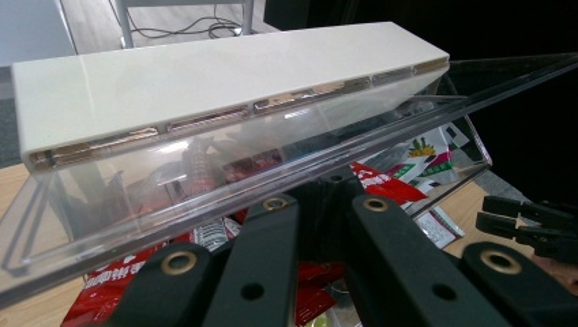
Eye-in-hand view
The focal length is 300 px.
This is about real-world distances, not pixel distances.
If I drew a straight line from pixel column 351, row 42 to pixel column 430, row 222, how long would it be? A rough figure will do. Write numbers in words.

Thirty-three centimetres.

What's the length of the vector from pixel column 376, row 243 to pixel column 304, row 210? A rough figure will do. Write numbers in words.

Three centimetres.

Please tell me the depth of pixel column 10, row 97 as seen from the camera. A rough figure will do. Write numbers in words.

One hundred twenty-nine centimetres.

